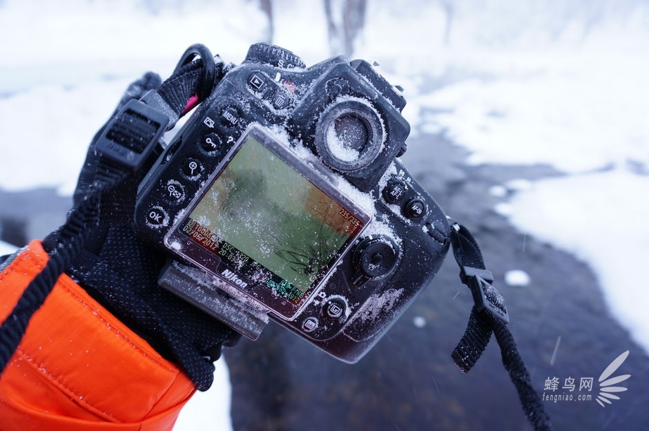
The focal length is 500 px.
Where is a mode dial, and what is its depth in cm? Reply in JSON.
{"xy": [273, 56], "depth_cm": 25.3}
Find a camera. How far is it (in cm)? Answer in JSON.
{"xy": [294, 204], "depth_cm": 24.2}
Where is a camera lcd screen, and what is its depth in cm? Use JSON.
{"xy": [272, 225], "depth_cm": 24.4}
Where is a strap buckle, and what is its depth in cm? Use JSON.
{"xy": [132, 135], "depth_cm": 20.5}
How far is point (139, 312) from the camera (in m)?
0.242
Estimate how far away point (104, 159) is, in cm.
20.2
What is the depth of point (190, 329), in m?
0.262
